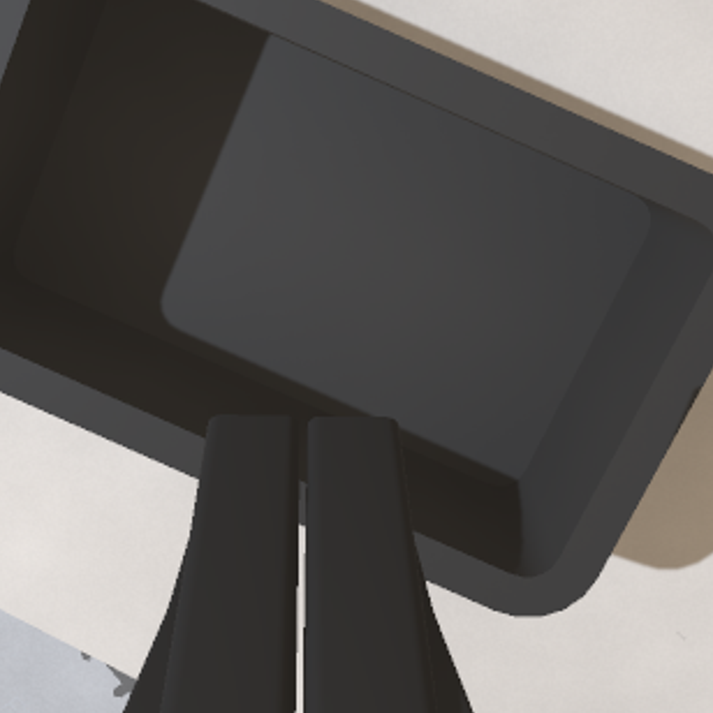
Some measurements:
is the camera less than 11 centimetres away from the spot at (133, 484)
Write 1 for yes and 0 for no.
0
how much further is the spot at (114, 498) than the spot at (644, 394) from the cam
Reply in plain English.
5.2 centimetres behind.
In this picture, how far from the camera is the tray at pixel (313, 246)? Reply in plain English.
Maybe 18.7 centimetres.
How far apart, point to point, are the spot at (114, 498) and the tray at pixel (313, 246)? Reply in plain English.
Straight line: 7.4 centimetres.
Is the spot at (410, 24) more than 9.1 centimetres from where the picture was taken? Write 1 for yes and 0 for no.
1
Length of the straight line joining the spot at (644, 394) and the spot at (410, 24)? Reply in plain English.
They're about 8.3 centimetres apart.
